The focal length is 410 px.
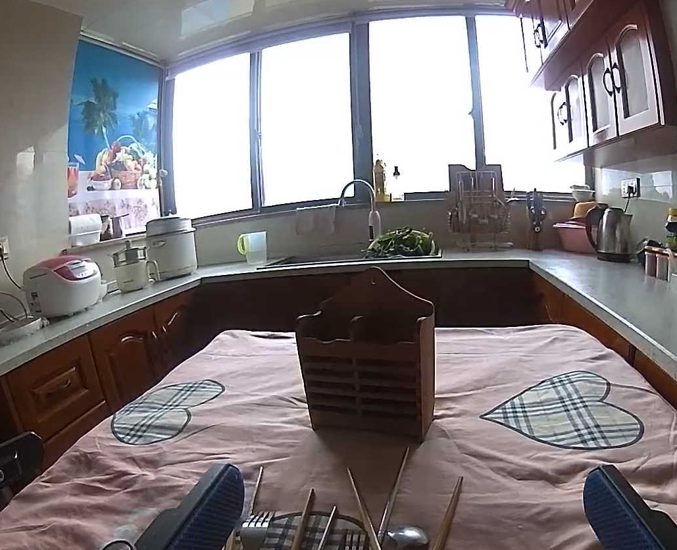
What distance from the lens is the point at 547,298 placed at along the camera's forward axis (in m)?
1.18

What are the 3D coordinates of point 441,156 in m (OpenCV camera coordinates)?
(0.561, -0.695, 2.206)

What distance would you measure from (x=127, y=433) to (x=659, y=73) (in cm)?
139.6

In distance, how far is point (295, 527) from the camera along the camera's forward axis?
0.30 m

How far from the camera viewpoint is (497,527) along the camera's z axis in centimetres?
25.5

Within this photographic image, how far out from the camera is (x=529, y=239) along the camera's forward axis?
1792 millimetres

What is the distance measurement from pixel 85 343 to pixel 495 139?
219.2 cm

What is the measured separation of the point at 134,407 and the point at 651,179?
73.37 inches

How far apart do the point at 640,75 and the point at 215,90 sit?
2441mm

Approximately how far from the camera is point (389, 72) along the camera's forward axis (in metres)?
2.22

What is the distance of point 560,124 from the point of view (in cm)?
169.2

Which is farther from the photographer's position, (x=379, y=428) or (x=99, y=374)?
(x=99, y=374)

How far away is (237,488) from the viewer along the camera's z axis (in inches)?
3.94

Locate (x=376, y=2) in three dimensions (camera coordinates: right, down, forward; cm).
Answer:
(13.5, -165.3, 203.5)

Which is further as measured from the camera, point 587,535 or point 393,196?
point 393,196

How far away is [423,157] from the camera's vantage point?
7.330 feet
